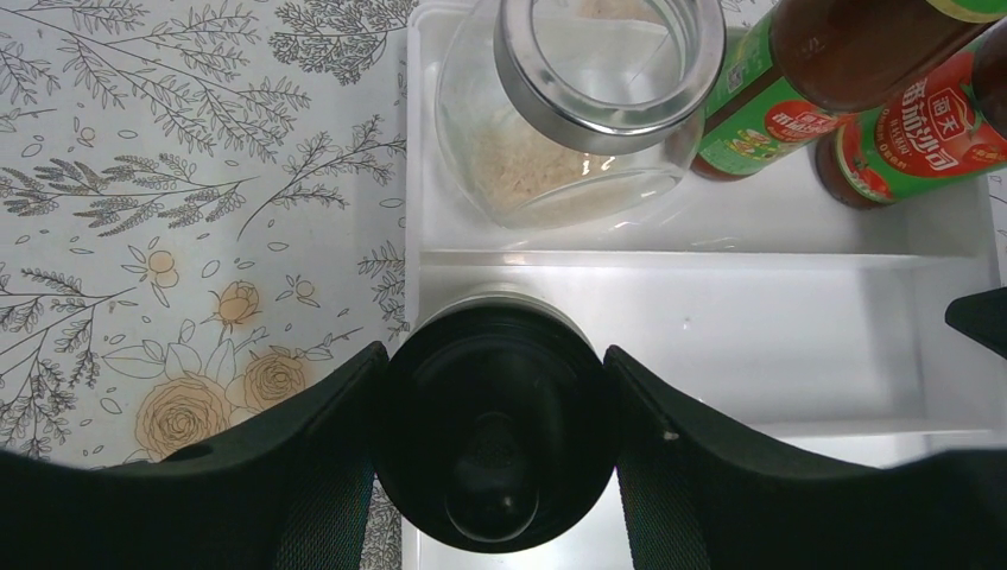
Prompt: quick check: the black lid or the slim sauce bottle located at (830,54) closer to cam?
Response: the black lid

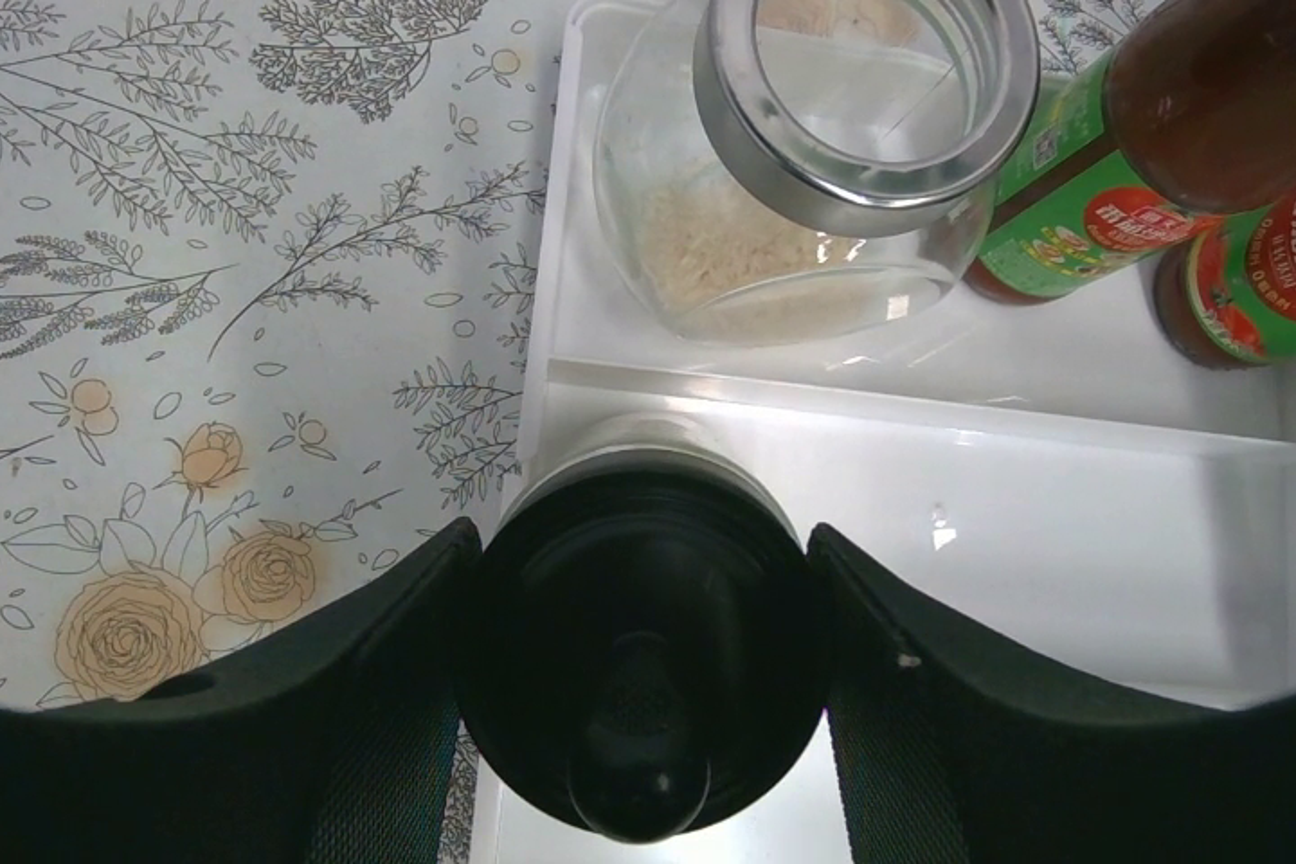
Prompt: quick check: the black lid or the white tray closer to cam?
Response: the black lid

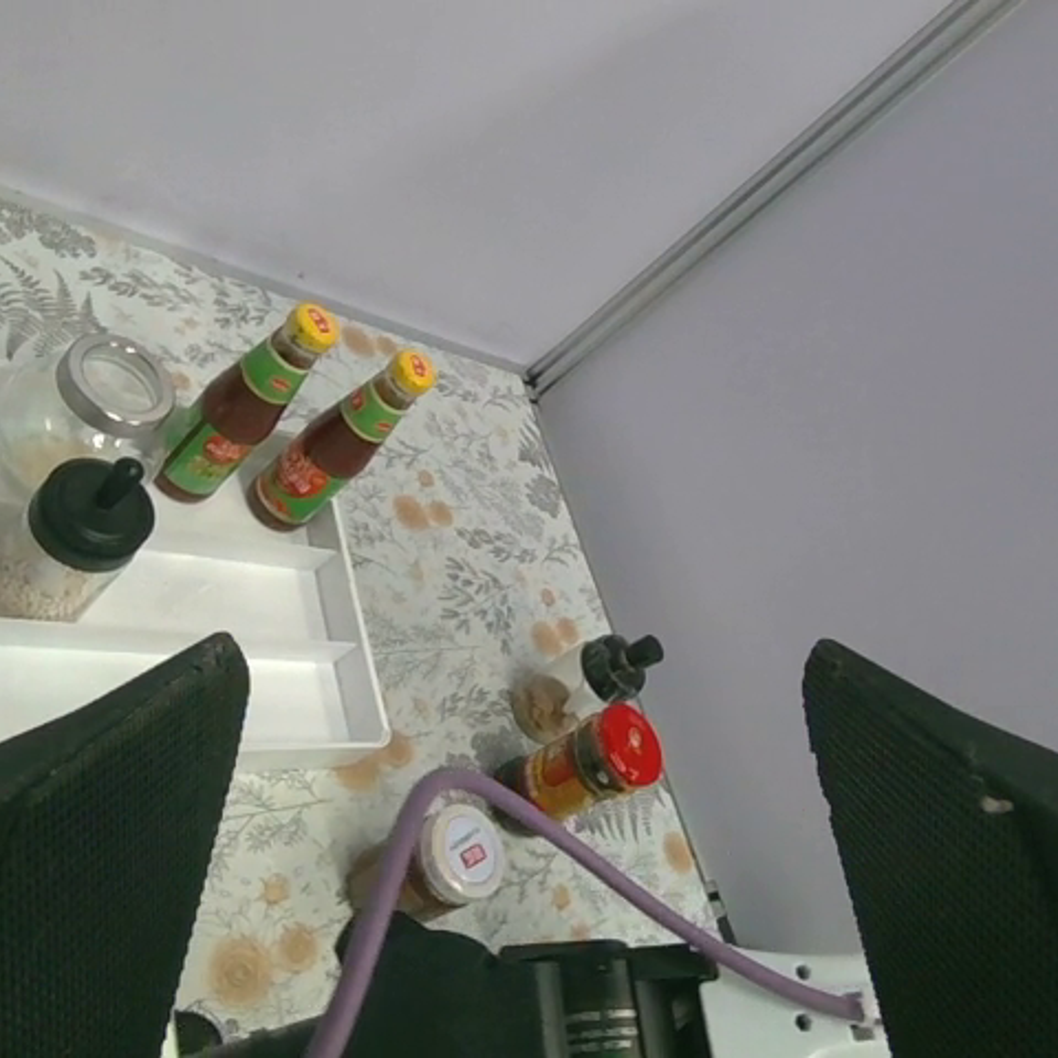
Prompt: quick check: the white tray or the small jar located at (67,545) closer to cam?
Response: the small jar

